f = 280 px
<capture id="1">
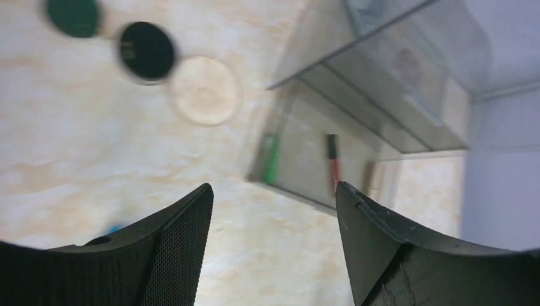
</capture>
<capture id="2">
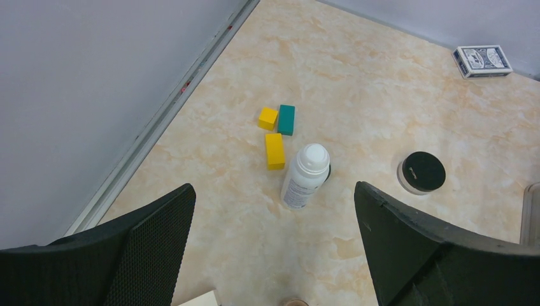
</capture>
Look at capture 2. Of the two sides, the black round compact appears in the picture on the right.
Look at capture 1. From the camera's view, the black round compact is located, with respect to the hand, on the left.
